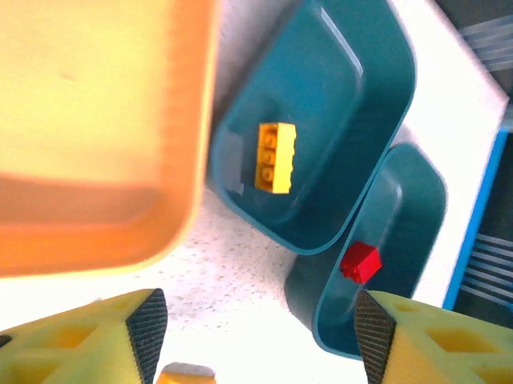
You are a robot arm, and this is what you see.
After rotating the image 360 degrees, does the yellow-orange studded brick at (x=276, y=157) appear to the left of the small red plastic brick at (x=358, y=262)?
yes
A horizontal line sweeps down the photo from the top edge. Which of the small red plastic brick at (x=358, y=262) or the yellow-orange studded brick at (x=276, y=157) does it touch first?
the yellow-orange studded brick
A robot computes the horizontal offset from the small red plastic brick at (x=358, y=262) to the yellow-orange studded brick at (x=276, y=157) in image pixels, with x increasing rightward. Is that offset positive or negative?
negative
